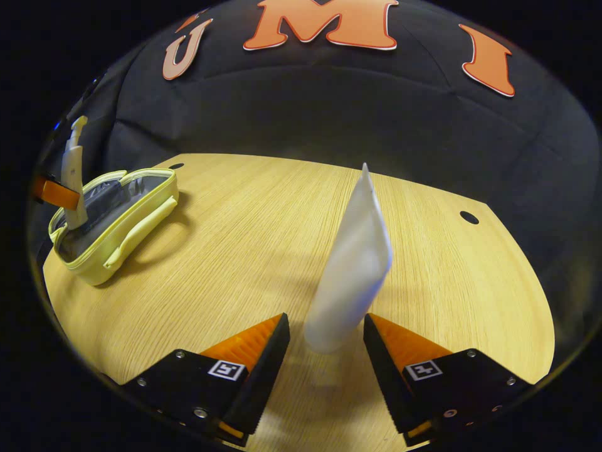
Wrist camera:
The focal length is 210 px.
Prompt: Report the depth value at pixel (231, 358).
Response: The camera is 0.084 m from pixel (231, 358).

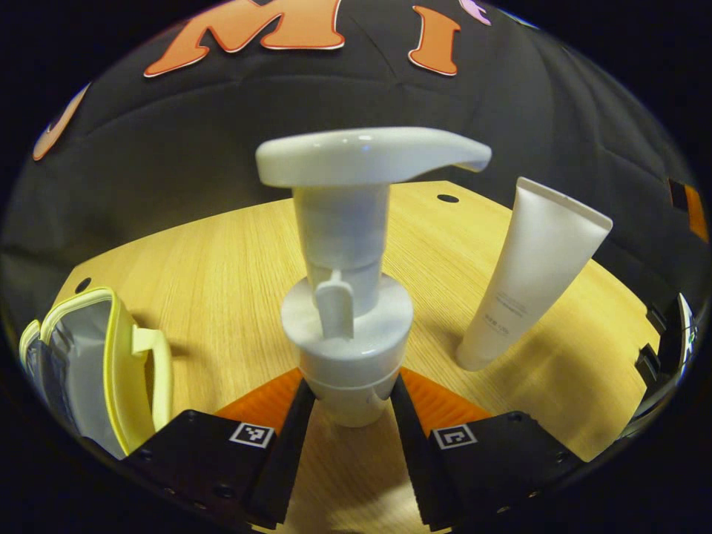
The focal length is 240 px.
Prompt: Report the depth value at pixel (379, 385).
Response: The camera is 0.091 m from pixel (379, 385).

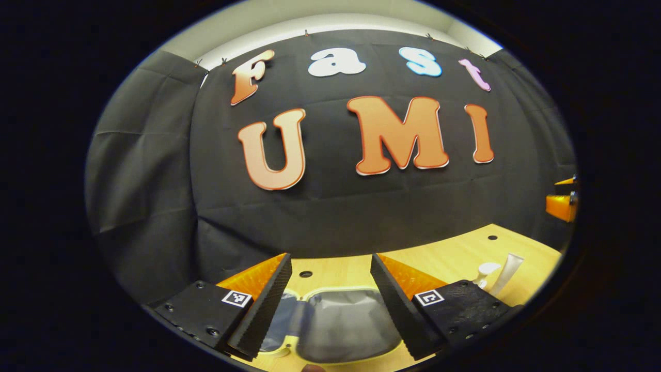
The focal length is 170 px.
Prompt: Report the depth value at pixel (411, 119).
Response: The camera is 0.509 m from pixel (411, 119).

